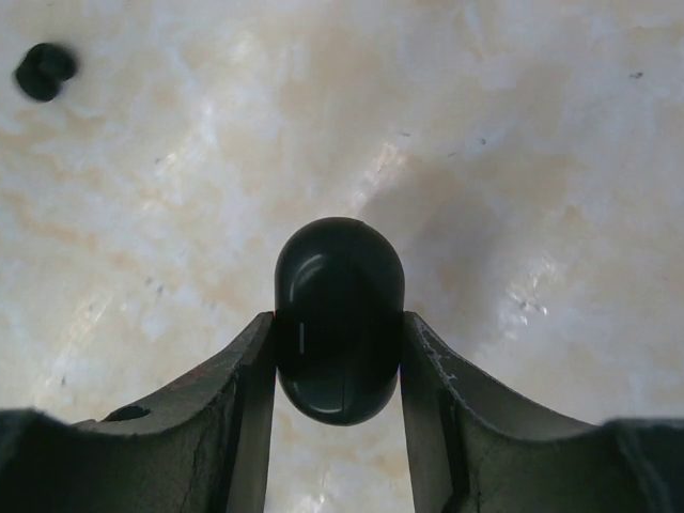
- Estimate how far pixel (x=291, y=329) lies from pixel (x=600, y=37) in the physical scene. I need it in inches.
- It's about 5.6 inches.
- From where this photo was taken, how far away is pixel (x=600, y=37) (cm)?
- About 15.5 centimeters.
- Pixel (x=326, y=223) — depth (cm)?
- Its depth is about 13.3 centimeters.
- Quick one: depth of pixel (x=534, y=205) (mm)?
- Close to 173 millimeters.
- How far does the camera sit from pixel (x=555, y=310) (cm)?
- Approximately 17.9 centimeters.
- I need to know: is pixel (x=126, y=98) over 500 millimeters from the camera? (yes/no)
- No
